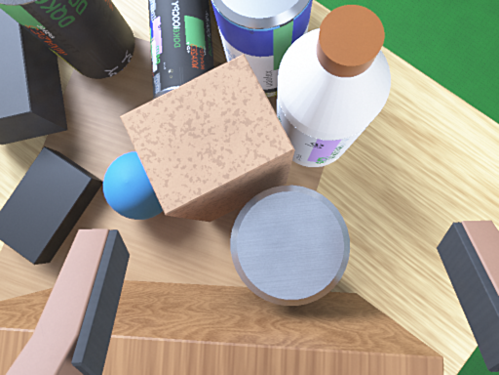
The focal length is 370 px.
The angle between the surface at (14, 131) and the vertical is 0 degrees.
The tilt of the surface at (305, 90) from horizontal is 58 degrees.
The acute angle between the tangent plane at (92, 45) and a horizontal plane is 90 degrees.
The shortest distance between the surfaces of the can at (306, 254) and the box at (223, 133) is 10 mm.
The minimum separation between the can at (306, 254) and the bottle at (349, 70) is 35 mm.
